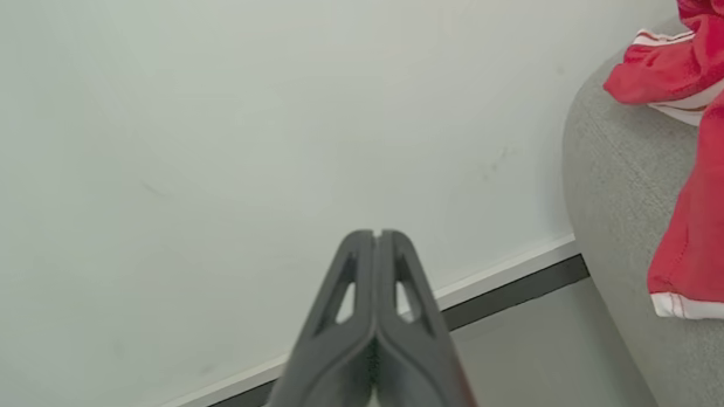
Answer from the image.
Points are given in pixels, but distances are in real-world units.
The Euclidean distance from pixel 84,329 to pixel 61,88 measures 35.1 centimetres.
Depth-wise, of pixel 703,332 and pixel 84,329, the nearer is pixel 703,332.
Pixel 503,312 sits 76.3 centimetres from the camera.
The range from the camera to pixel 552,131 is 63.4 centimetres.
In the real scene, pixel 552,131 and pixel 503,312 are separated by 26.3 centimetres, point to point.
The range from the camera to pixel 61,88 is 61.1 centimetres.
